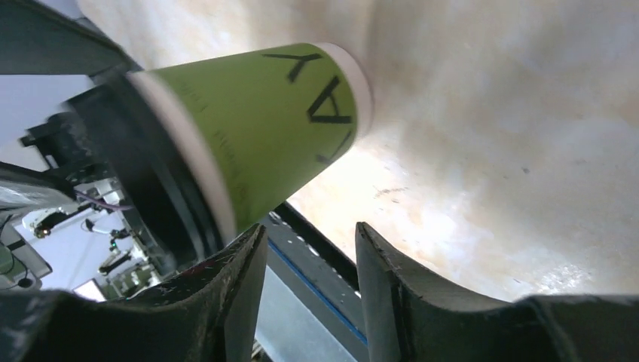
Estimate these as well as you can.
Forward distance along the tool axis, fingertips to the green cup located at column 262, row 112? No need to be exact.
0.02 meters

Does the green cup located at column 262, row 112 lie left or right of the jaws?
Left

